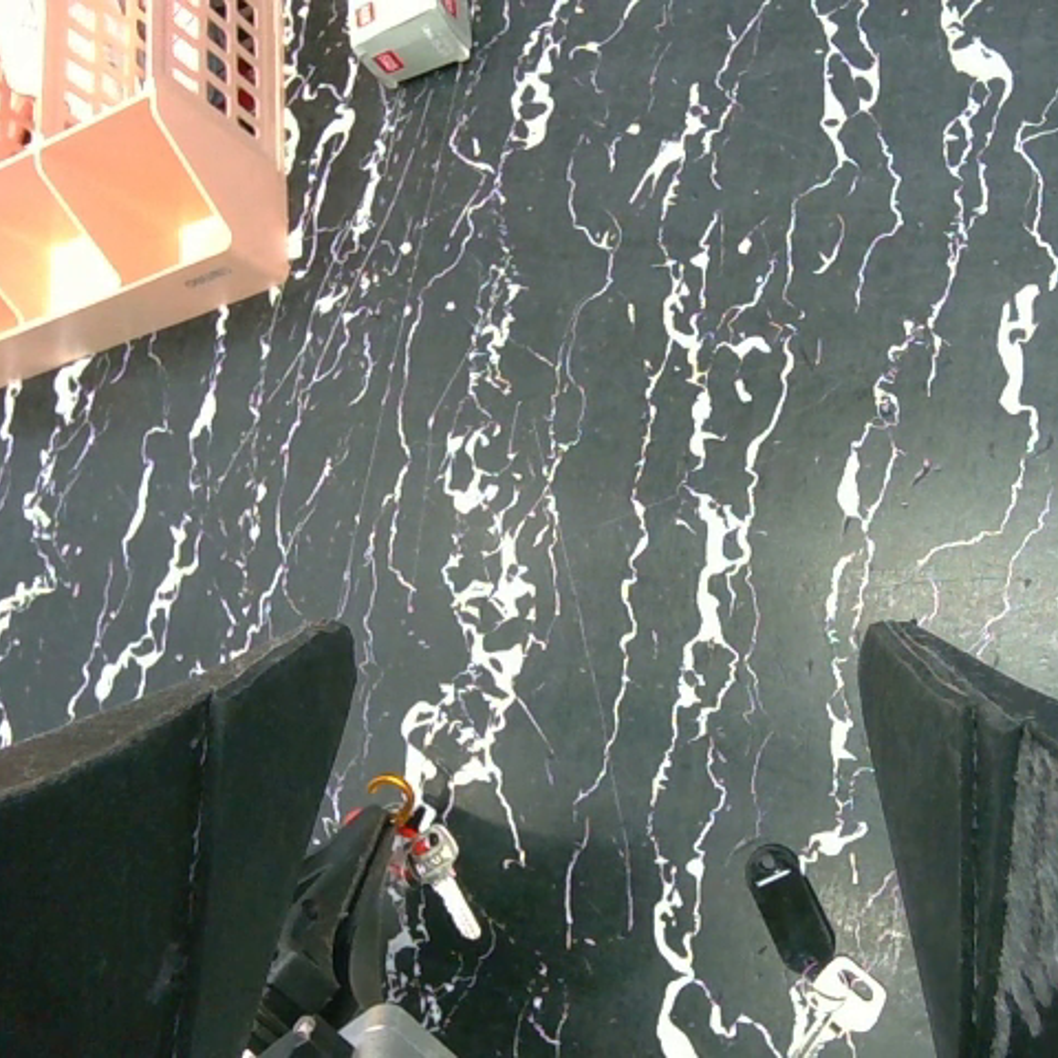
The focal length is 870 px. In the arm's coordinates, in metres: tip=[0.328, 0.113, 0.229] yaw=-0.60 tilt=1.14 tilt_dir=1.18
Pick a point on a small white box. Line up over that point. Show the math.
Small white box: at (402, 38)
Going straight down, the gripper lands at: (834, 685)
Offset right in the image: about -0.200 m
Offset up in the image: about 0.337 m
Image right, in the arm's axes = (cos(yaw), sin(yaw)) = (cos(-0.60), sin(-0.60)) = (0.825, -0.565)
Image up, in the arm's axes = (-sin(yaw), cos(yaw)) = (0.565, 0.825)
Move = offset right * image right + offset up * image up = -0.200 * (0.825, -0.565) + 0.337 * (0.565, 0.825) = (0.025, 0.391) m
New position = tip + move = (0.328, 0.113) + (0.025, 0.391) = (0.353, 0.504) m
Distance to move = sqrt(0.025^2 + 0.391^2) = 0.392 m
Lined up before moving (within 0.02 m)? 0.392 >= 0.02, so no
